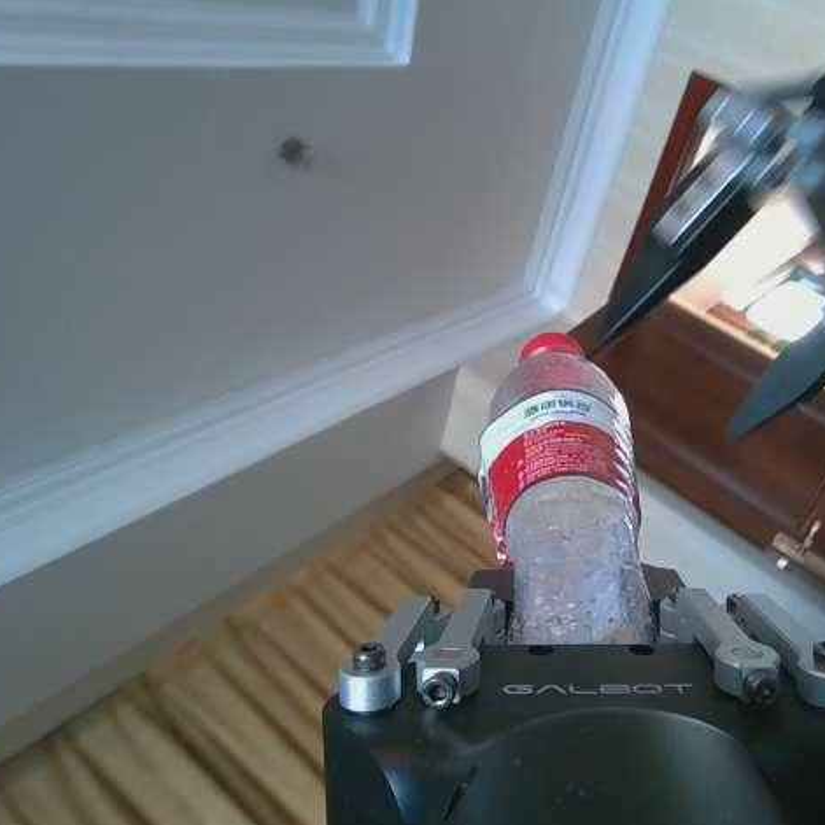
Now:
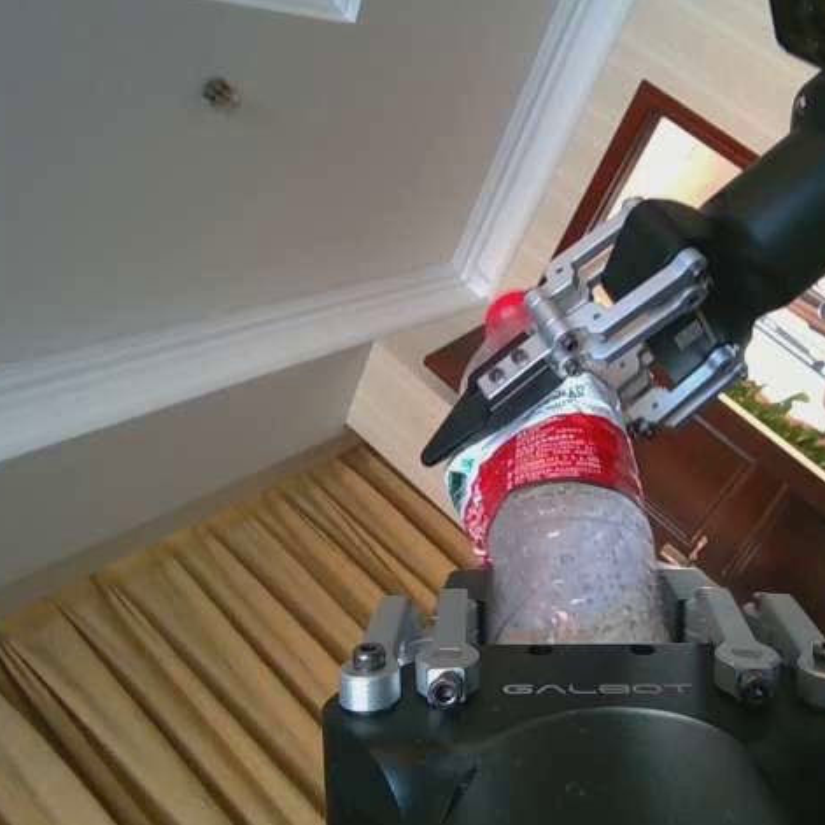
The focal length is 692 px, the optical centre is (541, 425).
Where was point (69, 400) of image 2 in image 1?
[192, 454]
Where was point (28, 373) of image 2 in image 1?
[156, 434]
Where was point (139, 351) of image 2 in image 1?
[248, 402]
